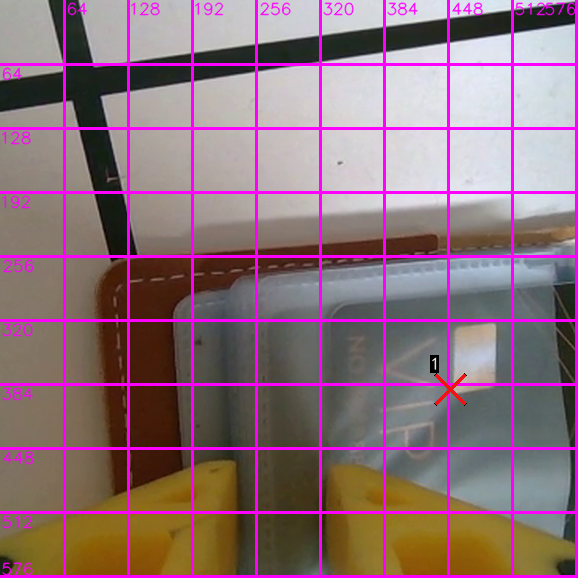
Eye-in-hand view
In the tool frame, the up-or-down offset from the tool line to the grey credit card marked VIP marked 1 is 1.1 cm up.
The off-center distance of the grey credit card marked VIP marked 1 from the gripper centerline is 2.7 cm right.
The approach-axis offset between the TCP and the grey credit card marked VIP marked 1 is 1.1 cm.
